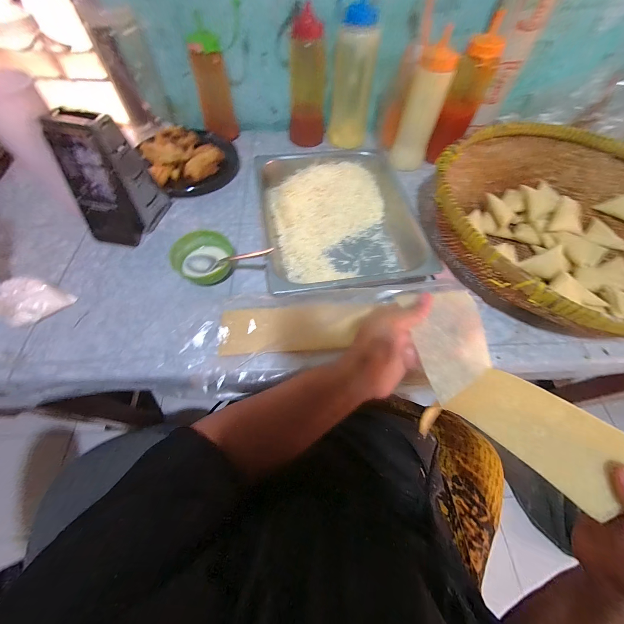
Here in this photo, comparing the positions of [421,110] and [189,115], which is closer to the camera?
[421,110]

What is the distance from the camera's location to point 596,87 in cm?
52.8

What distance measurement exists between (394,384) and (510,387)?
10.8 centimetres

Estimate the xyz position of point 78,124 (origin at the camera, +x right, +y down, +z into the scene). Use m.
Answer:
(-0.314, -0.252, 0.354)

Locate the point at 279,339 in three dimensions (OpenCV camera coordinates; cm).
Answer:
(-4.7, 4.0, 38.2)

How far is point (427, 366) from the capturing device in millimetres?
281

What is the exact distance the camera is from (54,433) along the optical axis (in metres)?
0.964

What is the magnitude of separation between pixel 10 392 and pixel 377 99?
2.886 feet

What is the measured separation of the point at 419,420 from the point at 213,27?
2.558 ft

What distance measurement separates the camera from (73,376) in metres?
0.363

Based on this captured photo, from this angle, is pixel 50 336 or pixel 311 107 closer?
pixel 50 336

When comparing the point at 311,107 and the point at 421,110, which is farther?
the point at 311,107

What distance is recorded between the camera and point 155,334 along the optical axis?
1.281 ft

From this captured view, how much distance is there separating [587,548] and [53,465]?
144.9 cm

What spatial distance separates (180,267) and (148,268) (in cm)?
7.7

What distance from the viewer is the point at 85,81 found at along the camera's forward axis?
0.543 metres

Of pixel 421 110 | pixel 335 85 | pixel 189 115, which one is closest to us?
pixel 421 110

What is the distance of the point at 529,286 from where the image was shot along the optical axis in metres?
0.329

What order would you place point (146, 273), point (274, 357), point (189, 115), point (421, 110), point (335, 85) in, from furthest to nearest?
point (189, 115)
point (335, 85)
point (421, 110)
point (146, 273)
point (274, 357)

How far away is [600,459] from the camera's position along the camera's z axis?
201 mm

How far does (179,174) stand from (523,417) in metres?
0.677

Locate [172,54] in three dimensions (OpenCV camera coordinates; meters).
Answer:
(-0.289, -0.533, 0.546)

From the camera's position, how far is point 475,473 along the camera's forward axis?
0.453m
